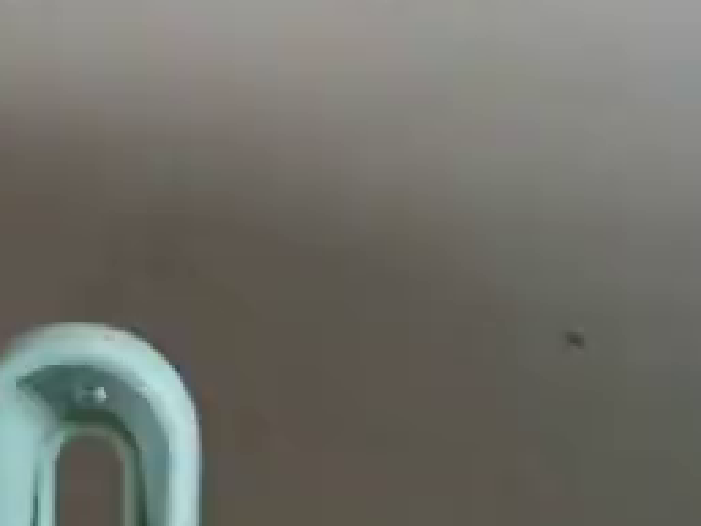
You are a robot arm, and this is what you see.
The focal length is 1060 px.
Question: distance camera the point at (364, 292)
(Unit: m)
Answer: Somewhere near 0.267 m.

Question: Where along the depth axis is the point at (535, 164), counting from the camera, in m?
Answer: 0.267 m.

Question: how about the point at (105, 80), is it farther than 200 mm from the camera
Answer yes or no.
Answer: Yes.

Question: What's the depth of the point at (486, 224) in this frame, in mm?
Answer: It's about 268 mm away.

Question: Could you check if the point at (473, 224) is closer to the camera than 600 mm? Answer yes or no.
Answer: Yes.

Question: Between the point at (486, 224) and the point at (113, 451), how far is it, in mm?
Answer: Just about 106 mm.

